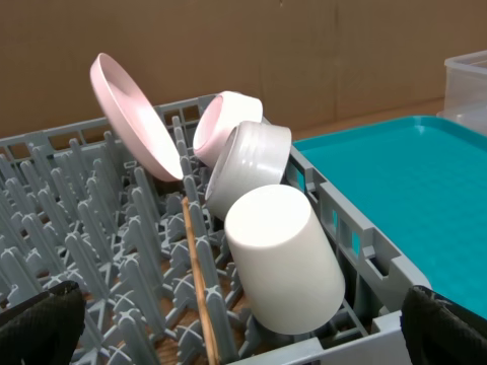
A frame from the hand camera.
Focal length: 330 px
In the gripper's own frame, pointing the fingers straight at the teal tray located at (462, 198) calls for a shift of 25.7 cm right and 11.2 cm down.
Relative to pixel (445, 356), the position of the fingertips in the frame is higher.
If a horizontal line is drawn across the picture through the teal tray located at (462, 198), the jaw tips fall below it.
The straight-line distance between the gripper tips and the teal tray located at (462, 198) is 38.7 cm.
